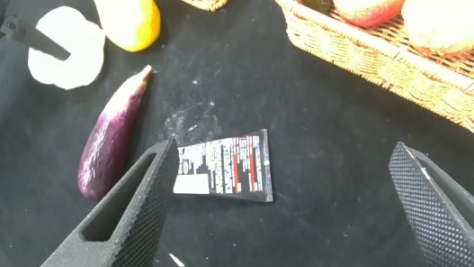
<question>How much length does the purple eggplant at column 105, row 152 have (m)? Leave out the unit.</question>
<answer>0.144</answer>
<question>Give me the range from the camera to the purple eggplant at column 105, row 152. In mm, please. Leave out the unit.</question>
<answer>330</answer>
